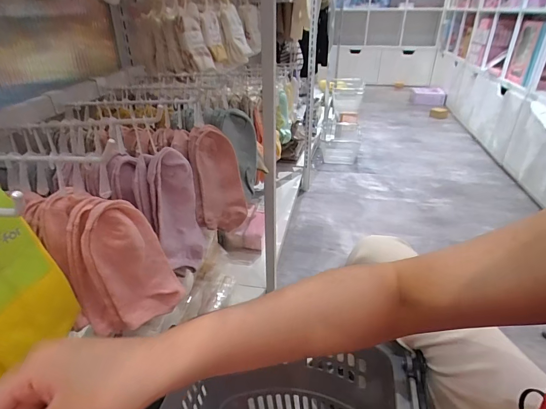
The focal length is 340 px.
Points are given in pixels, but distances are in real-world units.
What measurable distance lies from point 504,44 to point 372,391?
94.84 inches

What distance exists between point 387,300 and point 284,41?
167.6cm

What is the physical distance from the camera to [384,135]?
244.6 centimetres

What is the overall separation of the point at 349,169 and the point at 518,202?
0.812 meters

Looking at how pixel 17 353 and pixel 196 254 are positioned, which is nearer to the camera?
pixel 17 353

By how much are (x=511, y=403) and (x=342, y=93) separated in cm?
243.5

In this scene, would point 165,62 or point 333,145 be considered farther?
point 333,145

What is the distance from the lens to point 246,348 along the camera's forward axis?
0.251 meters

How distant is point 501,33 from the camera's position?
212.3 centimetres

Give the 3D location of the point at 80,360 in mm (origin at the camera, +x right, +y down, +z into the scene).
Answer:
(-117, 95, 208)

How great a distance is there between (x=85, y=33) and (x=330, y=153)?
1624 mm

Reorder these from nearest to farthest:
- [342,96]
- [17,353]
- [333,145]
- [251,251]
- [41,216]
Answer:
[17,353] < [41,216] < [251,251] < [333,145] < [342,96]

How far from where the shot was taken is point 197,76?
0.675 m

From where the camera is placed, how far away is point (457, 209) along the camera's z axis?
60.14 inches

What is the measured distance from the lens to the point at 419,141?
7.639 feet

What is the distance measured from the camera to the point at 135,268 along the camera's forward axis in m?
0.369

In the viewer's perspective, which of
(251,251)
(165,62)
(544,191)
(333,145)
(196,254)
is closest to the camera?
(196,254)

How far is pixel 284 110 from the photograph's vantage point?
1.194m

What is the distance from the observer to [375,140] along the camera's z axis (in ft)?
7.718

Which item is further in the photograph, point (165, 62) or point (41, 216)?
point (165, 62)

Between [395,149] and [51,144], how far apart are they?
2.117m

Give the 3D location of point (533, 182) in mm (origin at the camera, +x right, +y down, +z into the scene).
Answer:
(1135, -96, 1499)

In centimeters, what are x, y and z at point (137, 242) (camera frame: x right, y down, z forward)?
(-14.1, 4.0, 35.9)
